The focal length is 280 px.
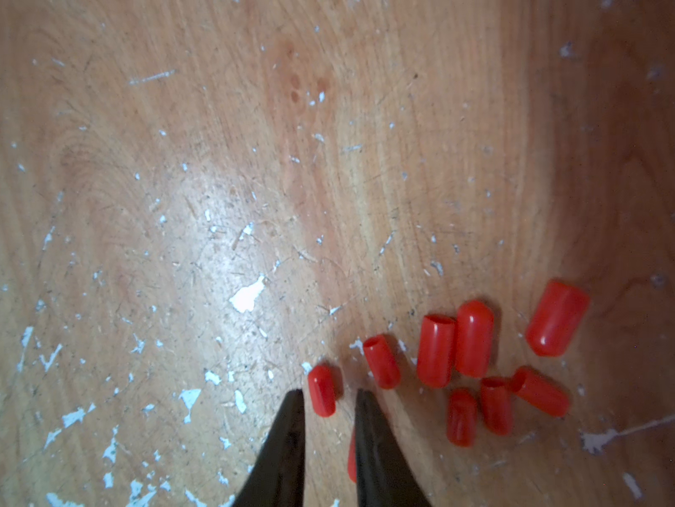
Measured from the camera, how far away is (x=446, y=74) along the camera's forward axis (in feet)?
0.334

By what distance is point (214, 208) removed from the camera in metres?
0.119

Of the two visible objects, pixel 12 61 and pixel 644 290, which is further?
pixel 12 61

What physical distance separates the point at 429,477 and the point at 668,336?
0.098 m

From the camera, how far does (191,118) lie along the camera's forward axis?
117 mm

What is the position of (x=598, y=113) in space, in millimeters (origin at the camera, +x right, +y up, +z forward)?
(89, 45, 96)

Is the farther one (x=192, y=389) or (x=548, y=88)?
(x=192, y=389)

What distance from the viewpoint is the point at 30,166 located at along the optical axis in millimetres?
130

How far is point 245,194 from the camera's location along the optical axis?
0.116 m

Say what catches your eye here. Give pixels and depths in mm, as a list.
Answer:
- sleeves (321, 397): 112 mm

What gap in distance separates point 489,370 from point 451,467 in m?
0.040

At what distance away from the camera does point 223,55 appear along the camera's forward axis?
11.3 cm

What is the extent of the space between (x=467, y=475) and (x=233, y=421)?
9.9 centimetres

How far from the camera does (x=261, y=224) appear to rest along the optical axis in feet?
0.382

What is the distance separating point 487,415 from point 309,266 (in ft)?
0.279

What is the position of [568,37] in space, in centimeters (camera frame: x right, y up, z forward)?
(7.9, 6.8, 9.5)

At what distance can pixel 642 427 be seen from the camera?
0.337 ft
